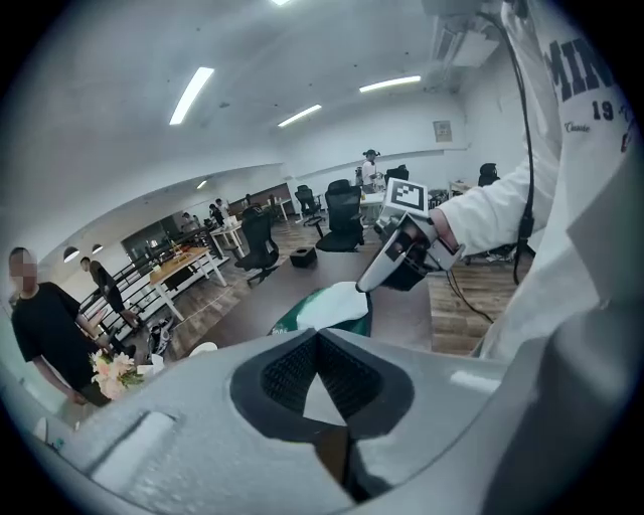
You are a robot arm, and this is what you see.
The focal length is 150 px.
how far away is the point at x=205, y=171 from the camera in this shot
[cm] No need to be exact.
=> 278
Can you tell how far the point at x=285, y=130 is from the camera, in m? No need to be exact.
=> 4.15
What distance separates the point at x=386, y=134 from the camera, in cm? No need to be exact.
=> 318
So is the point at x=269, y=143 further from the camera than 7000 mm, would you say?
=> nope
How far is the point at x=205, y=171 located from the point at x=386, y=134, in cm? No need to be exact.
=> 463
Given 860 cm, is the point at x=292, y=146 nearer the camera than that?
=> yep
